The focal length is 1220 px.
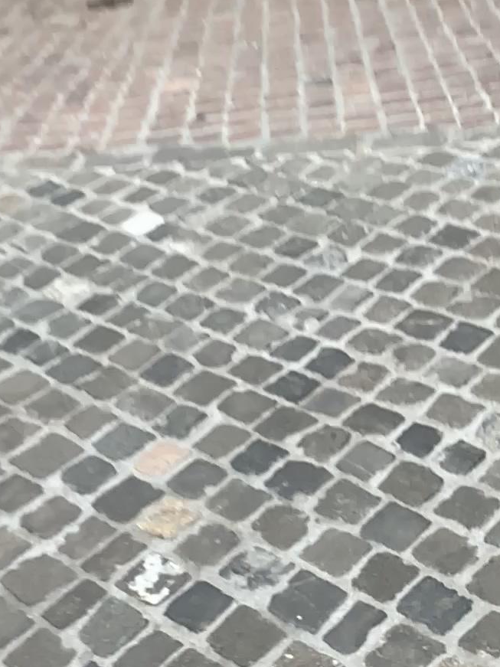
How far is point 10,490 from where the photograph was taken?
231 cm

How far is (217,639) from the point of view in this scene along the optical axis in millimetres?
1890

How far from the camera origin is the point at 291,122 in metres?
3.75

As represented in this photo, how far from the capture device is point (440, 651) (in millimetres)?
1775

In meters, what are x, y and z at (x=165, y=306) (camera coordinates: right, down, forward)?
(-0.19, -0.06, 2.80)

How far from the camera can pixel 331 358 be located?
8.20ft

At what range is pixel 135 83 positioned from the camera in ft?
14.1

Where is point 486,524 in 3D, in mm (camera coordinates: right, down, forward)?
(388, 315, 1989)

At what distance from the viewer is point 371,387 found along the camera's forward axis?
7.83 ft

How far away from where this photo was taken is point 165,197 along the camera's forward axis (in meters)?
3.31

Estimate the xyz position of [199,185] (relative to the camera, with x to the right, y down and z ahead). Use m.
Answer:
(-0.14, -0.40, 3.33)

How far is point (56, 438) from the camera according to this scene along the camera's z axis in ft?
7.98
